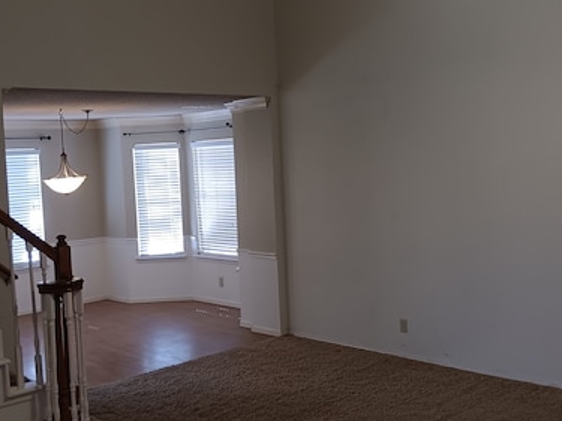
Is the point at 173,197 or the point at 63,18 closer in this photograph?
the point at 63,18

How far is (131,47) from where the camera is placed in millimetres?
5505

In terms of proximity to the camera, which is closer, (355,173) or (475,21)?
(475,21)

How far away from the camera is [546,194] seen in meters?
4.89

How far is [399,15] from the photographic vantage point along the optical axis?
5.62 meters

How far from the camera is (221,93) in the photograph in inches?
243

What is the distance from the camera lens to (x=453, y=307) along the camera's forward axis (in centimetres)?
553

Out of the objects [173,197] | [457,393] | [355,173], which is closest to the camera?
[457,393]

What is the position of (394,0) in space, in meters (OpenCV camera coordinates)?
(0.90, -1.66, 5.63)

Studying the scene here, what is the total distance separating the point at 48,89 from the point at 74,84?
0.18 m

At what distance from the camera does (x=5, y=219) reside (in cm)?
380

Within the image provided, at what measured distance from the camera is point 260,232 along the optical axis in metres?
6.94

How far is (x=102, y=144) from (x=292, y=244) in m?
3.82

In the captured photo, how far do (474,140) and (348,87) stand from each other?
1290mm

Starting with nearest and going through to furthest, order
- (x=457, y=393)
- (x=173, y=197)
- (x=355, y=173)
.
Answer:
(x=457, y=393) < (x=355, y=173) < (x=173, y=197)

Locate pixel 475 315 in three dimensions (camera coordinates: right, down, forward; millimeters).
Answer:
(1457, 783, 5392)

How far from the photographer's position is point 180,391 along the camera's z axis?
5354 millimetres

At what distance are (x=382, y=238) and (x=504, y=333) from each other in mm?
1243

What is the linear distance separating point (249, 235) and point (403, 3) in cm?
272

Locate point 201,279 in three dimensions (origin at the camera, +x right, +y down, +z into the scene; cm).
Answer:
(-99, 86, 905)

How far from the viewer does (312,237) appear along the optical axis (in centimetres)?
653

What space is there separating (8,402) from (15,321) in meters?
0.57

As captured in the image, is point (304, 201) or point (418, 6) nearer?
point (418, 6)
